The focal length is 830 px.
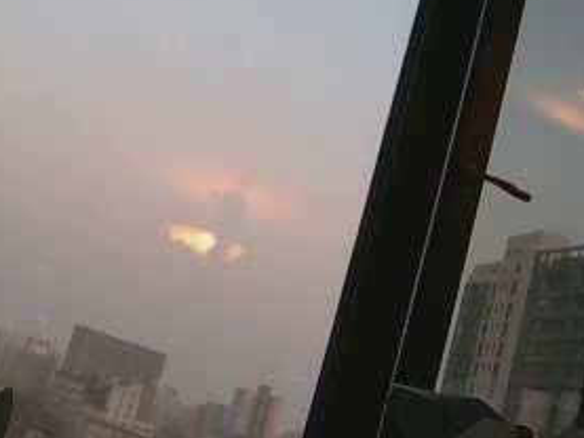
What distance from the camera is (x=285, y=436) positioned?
1.208 m

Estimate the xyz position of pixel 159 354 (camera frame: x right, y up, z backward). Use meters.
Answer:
(-0.182, -0.187, -1.135)

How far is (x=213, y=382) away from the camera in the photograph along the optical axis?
116.7cm

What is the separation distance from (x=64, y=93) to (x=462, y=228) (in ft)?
2.103

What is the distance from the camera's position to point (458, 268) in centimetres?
133.7

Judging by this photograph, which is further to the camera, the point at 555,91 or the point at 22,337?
the point at 555,91

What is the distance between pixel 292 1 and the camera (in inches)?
49.87

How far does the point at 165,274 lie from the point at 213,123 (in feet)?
0.749

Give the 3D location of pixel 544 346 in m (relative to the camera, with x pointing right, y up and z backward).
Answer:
(0.391, -0.202, -1.398)

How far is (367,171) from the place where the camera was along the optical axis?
1302 mm

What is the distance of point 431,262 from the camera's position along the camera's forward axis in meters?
1.320

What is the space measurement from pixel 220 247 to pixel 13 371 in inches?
13.05

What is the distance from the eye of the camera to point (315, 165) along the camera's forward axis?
4.142ft

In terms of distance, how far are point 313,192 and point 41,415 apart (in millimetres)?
502

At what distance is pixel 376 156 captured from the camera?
51.57 inches

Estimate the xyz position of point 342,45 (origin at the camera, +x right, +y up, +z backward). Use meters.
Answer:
(0.073, 0.263, -1.300)

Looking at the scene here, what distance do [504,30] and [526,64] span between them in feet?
0.216

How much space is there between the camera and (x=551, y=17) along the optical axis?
145.4cm

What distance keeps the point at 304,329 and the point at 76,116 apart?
0.446 m
